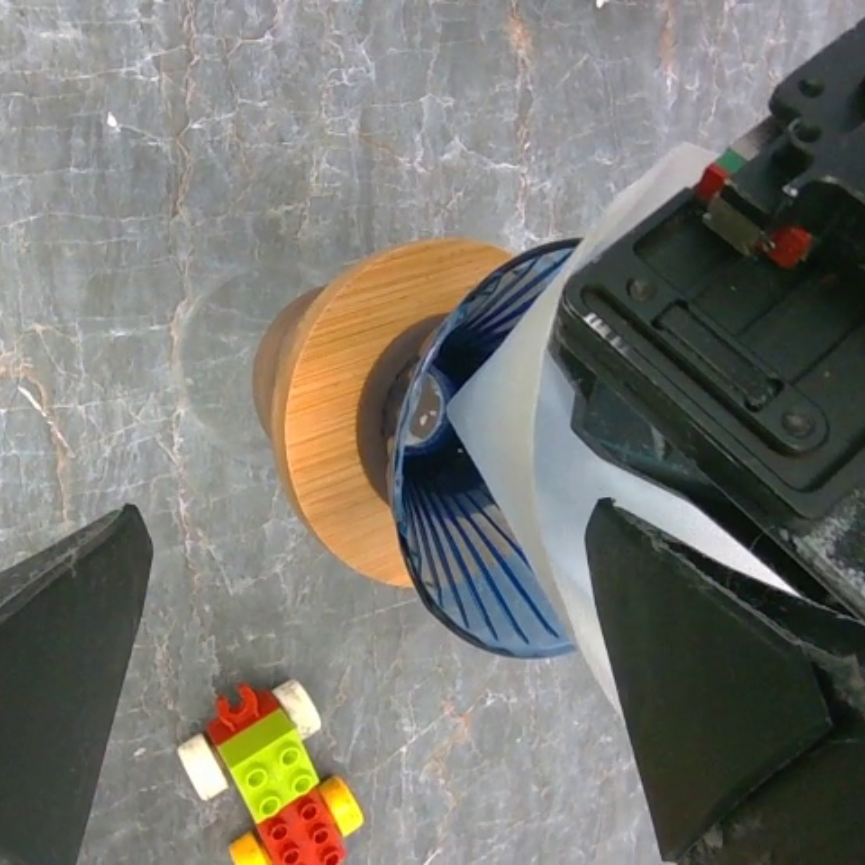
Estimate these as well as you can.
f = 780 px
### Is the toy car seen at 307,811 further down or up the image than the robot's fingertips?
down

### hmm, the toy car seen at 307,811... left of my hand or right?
left

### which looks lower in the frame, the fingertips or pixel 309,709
pixel 309,709

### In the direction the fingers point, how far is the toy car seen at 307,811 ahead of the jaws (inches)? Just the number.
0.4

